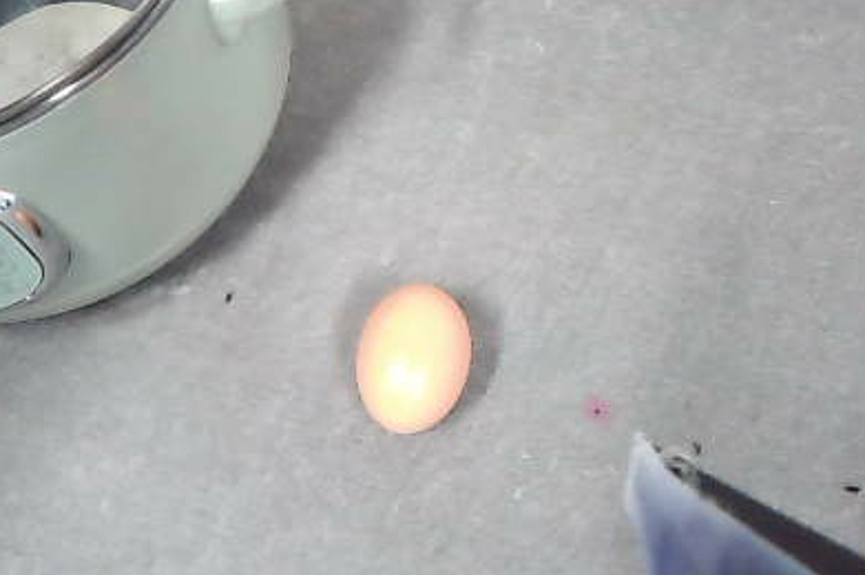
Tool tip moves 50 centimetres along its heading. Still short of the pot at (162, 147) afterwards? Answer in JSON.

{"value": false}

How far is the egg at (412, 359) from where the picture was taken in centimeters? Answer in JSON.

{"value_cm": 36.7}

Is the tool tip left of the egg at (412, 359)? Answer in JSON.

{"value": true}

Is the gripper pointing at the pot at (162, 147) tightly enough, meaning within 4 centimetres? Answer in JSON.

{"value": false}

